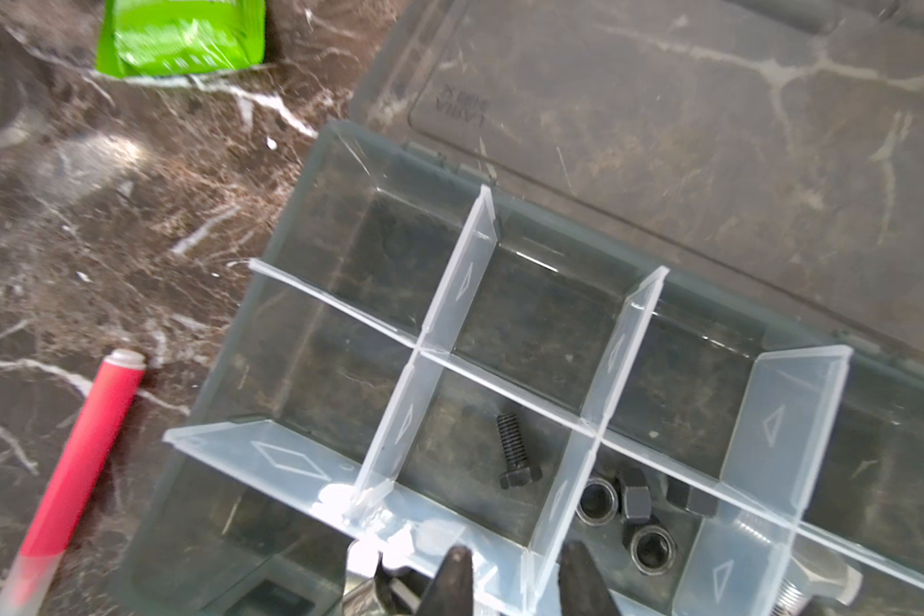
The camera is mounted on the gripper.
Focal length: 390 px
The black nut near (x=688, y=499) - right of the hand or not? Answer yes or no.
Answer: Yes
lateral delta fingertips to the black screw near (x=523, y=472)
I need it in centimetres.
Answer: 0.4 to the right
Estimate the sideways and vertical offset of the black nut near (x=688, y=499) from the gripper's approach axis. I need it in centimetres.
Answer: 7.6 to the right, 4.7 down
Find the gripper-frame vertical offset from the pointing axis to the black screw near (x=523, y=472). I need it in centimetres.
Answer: 4.1 down
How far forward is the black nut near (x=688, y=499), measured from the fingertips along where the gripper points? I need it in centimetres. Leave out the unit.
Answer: 6.2
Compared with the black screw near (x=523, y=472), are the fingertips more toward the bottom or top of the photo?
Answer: Bottom
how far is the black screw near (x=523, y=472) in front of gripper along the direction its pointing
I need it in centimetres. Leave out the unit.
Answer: 7.1
